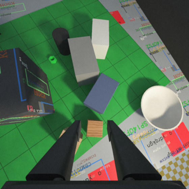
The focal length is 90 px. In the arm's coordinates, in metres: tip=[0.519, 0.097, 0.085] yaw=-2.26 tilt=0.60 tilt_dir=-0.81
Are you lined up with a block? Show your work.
Block: at (94, 128)
Going straight down, the gripper lands at: (90, 119)
Error right in the image ≈ 0.008 m
Error up in the image ≈ -0.016 m
Image right, in the arm's axes = (cos(yaw), sin(yaw)) = (cos(-2.26), sin(-2.26)) = (-0.636, -0.772)
Image up, in the arm's axes = (-sin(yaw), cos(yaw)) = (0.772, -0.636)
Move = error right × image right + error up × image up = 0.008 × (-0.636, -0.772) + (-0.016) × (0.772, -0.636) = (-0.017, 0.004) m
Goal = tip + move = (0.519, 0.097) + (-0.017, 0.004) = (0.502, 0.101) m
Distance to move = √((-0.017)² + 0.004²) = 0.017 m
Lined up (within 0.02 m)? 0.017 < 0.02, so yes
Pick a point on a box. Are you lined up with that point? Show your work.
Box: at (22, 89)
Going straight down, the gripper lands at: (90, 119)
Error right in the image ≈ -0.094 m
Error up in the image ≈ 0.045 m
Image right, in the arm's axes = (cos(yaw), sin(yaw)) = (cos(-2.26), sin(-2.26)) = (-0.636, -0.772)
Image up, in the arm's axes = (-sin(yaw), cos(yaw)) = (0.772, -0.636)
Move = error right × image right + error up × image up = -0.094 × (-0.636, -0.772) + 0.045 × (0.772, -0.636) = (0.095, 0.044) m
Goal = tip + move = (0.519, 0.097) + (0.095, 0.044) = (0.614, 0.141) m
Distance to move = √(0.095² + 0.044²) = 0.105 m
Lined up (within 0.02 m)? 0.105 ≥ 0.02, so no
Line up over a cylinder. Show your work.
Cylinder: at (62, 40)
Going straight down, the gripper lands at: (90, 119)
Error right in the image ≈ -0.065 m
Error up in the image ≈ 0.168 m
Image right, in the arm's axes = (cos(yaw), sin(yaw)) = (cos(-2.26), sin(-2.26)) = (-0.636, -0.772)
Image up, in the arm's axes = (-sin(yaw), cos(yaw)) = (0.772, -0.636)
Move = error right × image right + error up × image up = -0.065 × (-0.636, -0.772) + 0.168 × (0.772, -0.636) = (0.171, -0.057) m
Goal = tip + move = (0.519, 0.097) + (0.171, -0.057) = (0.690, 0.040) m
Distance to move = √(0.171² + (-0.057)²) = 0.180 m
Lined up already (within 0.02 m)? 0.180 ≥ 0.02, so no
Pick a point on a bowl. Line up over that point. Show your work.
Bowl: at (162, 108)
Going straight down, the gripper lands at: (90, 119)
Error right in the image ≈ 0.184 m
Error up in the image ≈ 0.026 m
Image right, in the arm's axes = (cos(yaw), sin(yaw)) = (cos(-2.26), sin(-2.26)) = (-0.636, -0.772)
Image up, in the arm's axes = (-sin(yaw), cos(yaw)) = (0.772, -0.636)
Move = error right × image right + error up × image up = 0.184 × (-0.636, -0.772) + 0.026 × (0.772, -0.636) = (-0.097, -0.159) m
Goal = tip + move = (0.519, 0.097) + (-0.097, -0.159) = (0.422, -0.062) m
Distance to move = √((-0.097)² + (-0.159)²) = 0.186 m
Lined up already (within 0.02 m)? 0.186 ≥ 0.02, so no
